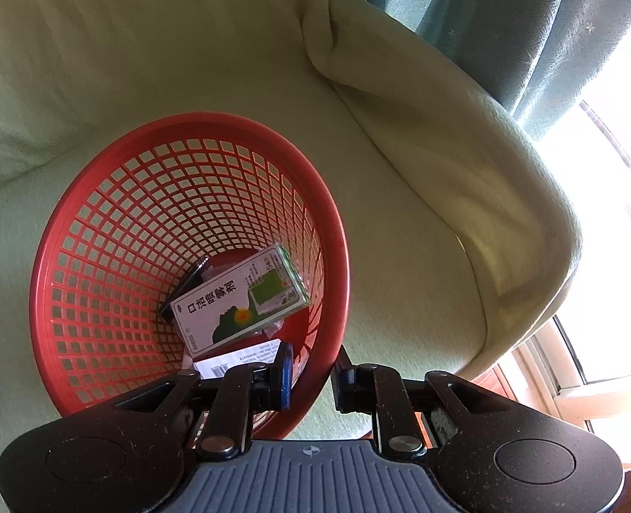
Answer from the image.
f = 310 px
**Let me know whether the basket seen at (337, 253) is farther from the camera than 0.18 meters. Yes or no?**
No.

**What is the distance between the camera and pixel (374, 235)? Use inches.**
Approximately 15.2 inches.

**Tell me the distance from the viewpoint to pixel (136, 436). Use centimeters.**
Approximately 5.0 centimeters.

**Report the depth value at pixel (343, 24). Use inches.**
Approximately 16.3 inches.

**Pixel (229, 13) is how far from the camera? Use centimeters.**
Approximately 37.3 centimeters.

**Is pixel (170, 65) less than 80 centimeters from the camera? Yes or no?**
Yes.

